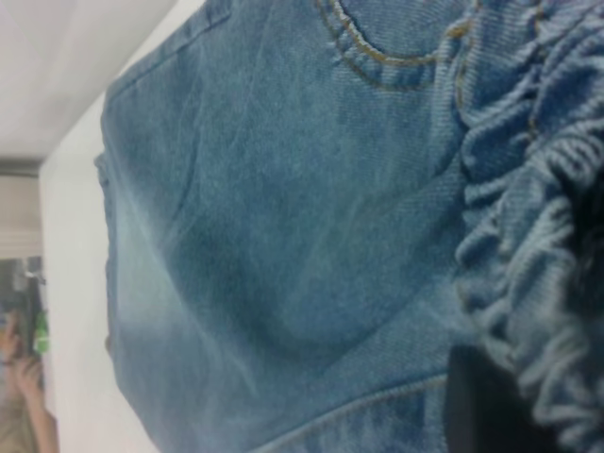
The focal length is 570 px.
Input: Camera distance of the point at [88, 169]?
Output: 22.4 inches
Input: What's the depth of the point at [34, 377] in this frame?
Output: 67.3 inches
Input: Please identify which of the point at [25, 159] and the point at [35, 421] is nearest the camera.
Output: the point at [25, 159]
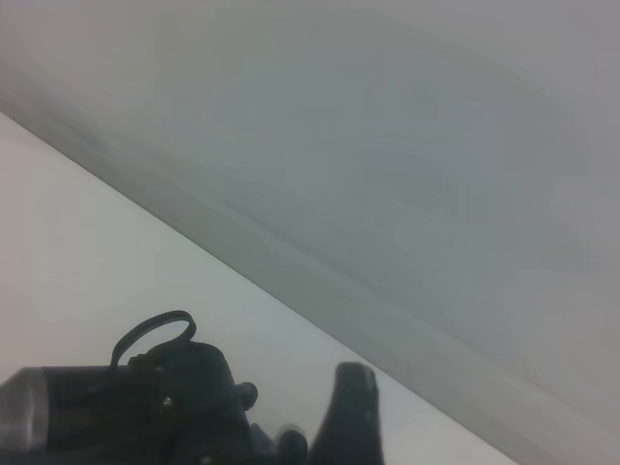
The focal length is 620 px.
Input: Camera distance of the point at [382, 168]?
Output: 24.6 inches
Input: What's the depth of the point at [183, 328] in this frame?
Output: 26.4 inches
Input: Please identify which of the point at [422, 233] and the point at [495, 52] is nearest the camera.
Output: the point at [495, 52]
